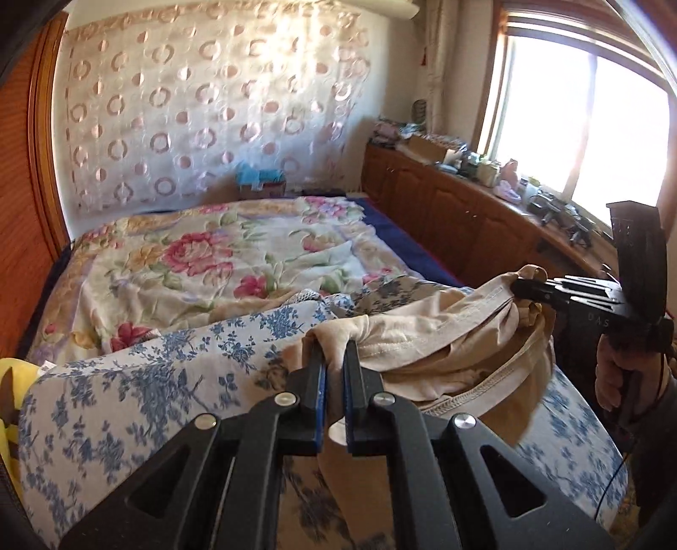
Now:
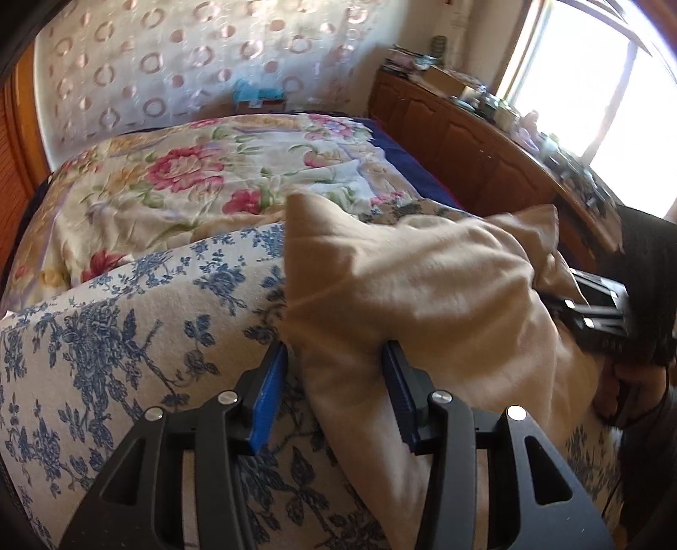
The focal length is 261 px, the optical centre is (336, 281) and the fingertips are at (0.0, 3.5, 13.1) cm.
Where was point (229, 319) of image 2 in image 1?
[246, 376]
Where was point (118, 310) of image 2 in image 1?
[174, 369]
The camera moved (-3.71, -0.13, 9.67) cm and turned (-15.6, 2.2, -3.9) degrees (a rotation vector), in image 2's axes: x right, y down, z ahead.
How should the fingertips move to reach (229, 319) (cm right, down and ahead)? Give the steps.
Same point in image 1: (246, 376)
Lens distortion: too large to triangulate
Depth by eye ≈ 13.2 cm
Right of the camera ≈ -5.8 cm
Down from the camera ≈ 2.1 cm
From the fingertips = (right, down, depth) - fingertips = (-5.8, 2.1, 13.2) - (0.0, 3.5, 13.1) = (-5.8, -1.4, 0.1) cm
Between the fingers? no
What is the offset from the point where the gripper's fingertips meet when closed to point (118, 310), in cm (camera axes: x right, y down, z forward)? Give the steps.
Same point in image 1: (174, 369)
Lens distortion: too large to triangulate
Depth by eye ≈ 11.5 cm
Right of the camera ≈ -13.1 cm
Down from the camera ≈ 1.8 cm
From the fingertips = (right, down, depth) - fingertips = (-13.1, 1.8, 11.5) - (0.0, 3.5, 13.1) = (-13.1, -1.7, -1.6) cm
Between the fingers? no
